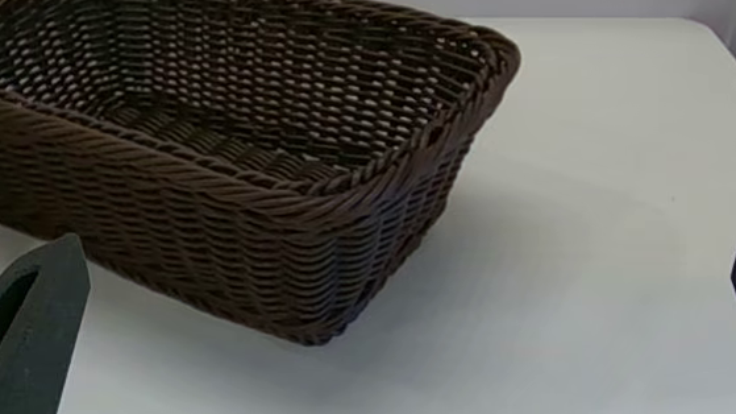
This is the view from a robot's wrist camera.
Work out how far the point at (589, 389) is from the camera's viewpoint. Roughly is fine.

15 in

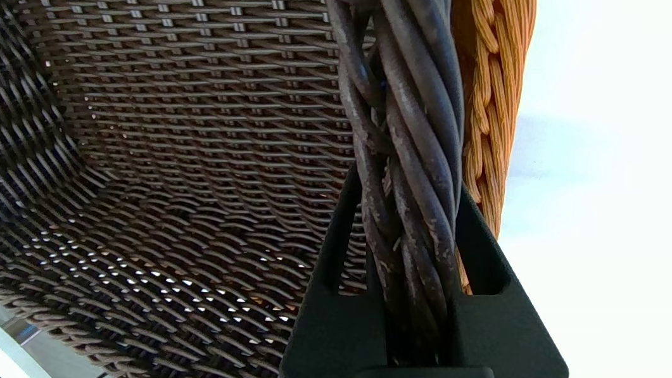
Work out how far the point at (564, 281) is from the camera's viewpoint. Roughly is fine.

11 in

